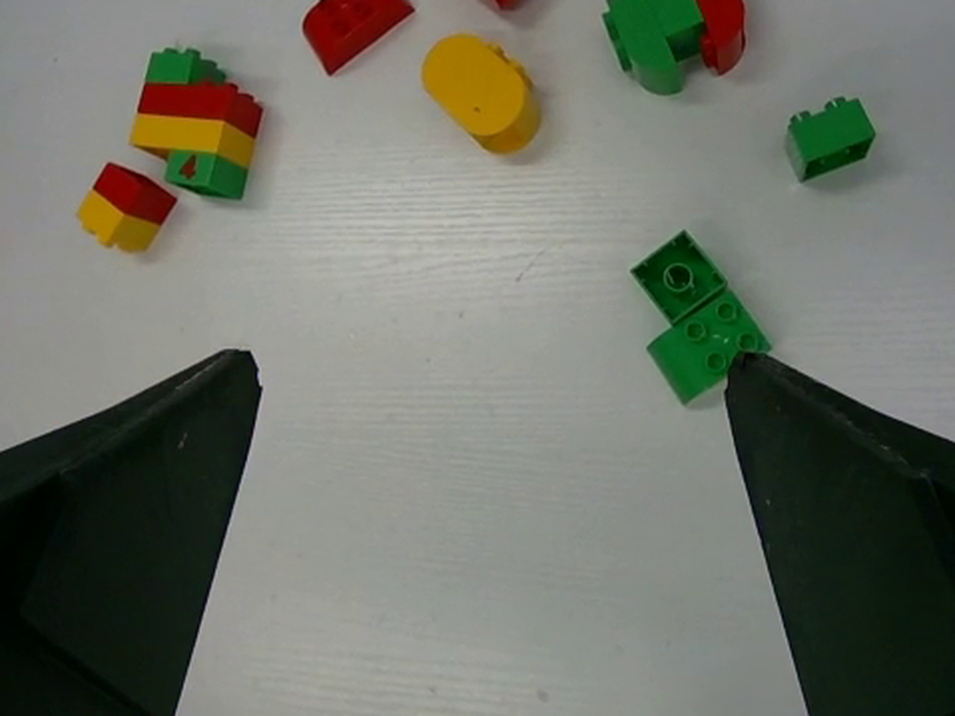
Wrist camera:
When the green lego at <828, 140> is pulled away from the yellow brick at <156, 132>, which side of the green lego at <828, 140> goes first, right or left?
Right.

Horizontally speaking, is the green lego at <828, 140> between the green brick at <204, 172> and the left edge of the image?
No.

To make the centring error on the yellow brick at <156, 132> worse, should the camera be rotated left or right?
Right.

